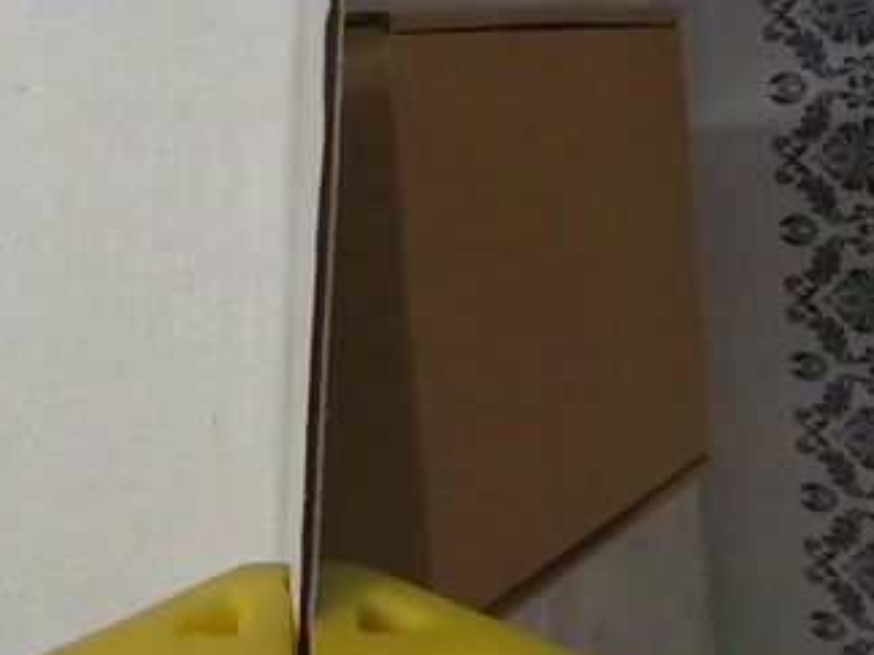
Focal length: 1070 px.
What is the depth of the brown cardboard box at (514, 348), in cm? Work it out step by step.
Actual size ≈ 14.6 cm
Endpoints: (514, 12), (514, 588)
Size in pixels = 588 - 12 = 576 px
Depth = focal length × actual size / size in pixels = 1070 × 14.6 / 576 = 27.1 cm
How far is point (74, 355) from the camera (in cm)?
13.6
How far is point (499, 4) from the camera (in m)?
0.360
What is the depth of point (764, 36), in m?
0.439
